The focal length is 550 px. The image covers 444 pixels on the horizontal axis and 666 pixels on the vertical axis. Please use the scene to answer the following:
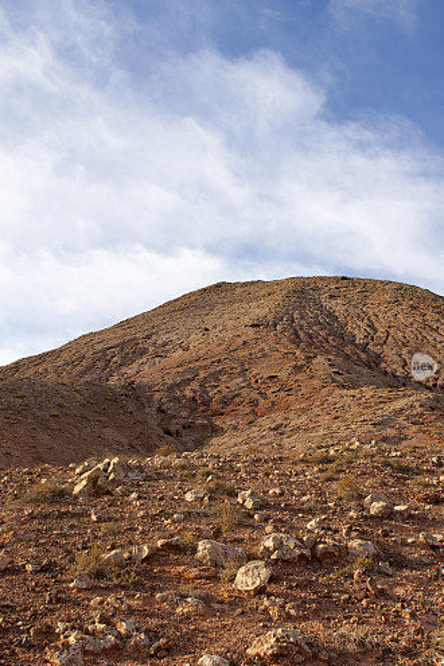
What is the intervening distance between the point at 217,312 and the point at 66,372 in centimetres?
1491

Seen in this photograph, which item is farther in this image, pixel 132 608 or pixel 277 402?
pixel 277 402

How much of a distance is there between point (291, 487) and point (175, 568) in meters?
3.38

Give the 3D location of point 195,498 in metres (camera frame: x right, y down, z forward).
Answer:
(-0.39, 2.56, 8.35)

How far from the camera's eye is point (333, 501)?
26.9 feet

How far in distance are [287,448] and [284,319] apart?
101 feet

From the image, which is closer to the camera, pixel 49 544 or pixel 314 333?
pixel 49 544

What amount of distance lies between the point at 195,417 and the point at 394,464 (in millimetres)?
19398

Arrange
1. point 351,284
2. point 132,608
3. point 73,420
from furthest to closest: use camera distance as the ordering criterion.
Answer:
point 351,284 > point 73,420 > point 132,608

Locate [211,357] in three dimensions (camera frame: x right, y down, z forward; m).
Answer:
(-0.62, 1.74, 37.69)

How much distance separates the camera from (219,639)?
15.1 ft

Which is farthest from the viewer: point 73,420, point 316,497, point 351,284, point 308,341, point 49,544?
point 351,284

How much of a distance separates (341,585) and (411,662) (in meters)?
1.35

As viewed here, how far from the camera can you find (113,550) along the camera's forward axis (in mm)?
6331

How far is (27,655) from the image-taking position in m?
4.30

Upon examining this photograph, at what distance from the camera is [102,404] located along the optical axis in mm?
27830

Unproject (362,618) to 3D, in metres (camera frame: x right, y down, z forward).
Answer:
(1.33, 2.71, 4.96)

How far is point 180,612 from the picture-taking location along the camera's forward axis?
16.5 ft

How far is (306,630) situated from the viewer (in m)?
4.75

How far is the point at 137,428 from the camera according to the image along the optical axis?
85.5 ft

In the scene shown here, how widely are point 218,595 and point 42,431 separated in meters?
18.1

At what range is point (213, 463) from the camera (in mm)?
11082

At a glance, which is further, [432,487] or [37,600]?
[432,487]
